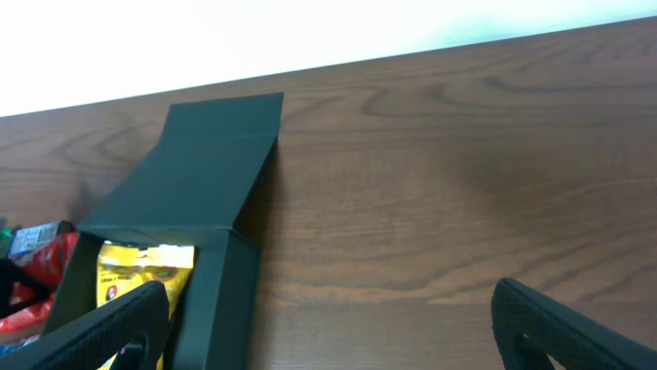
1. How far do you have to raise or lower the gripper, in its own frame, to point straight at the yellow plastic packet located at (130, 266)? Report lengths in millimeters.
down by 187 mm
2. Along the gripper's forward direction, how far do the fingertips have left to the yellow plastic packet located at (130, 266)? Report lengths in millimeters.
249 mm
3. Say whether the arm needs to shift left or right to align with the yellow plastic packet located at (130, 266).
left
